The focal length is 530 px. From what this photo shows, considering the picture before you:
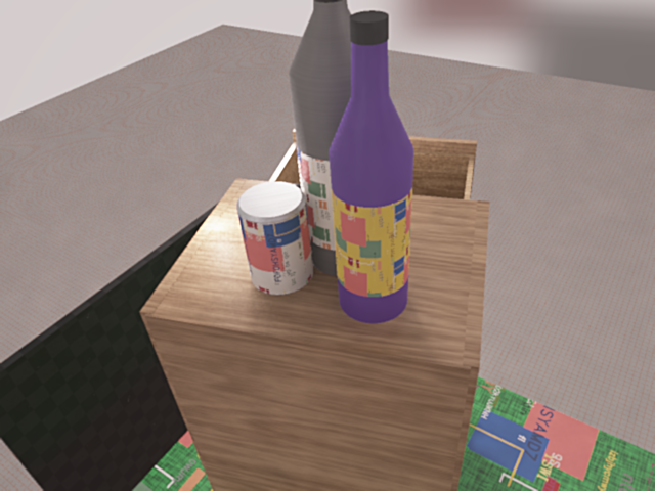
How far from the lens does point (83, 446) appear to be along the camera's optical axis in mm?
1187

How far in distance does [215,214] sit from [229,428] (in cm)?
28.9

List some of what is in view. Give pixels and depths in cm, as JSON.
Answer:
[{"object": "can", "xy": [276, 237], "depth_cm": 55.3}, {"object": "bottle", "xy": [372, 183], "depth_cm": 45.6}]

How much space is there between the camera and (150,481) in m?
1.145

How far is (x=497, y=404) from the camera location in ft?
4.053

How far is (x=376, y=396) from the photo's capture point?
580mm

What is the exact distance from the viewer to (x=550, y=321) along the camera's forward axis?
247.8cm

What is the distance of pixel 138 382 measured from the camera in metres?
1.272

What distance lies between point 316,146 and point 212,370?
296 millimetres

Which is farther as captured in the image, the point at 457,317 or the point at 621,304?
the point at 621,304

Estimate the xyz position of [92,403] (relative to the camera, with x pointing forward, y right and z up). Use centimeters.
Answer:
(117.0, -51.4, -34.6)

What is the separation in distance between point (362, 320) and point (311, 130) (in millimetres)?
205

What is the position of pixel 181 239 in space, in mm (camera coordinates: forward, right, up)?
(1245, -340, 13)

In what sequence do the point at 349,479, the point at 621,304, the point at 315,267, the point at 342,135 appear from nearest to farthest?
the point at 342,135 → the point at 315,267 → the point at 349,479 → the point at 621,304

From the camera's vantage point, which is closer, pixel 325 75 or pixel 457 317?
pixel 325 75

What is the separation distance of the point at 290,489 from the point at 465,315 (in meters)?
0.405

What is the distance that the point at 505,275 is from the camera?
2.736m

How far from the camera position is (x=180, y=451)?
1.195 m
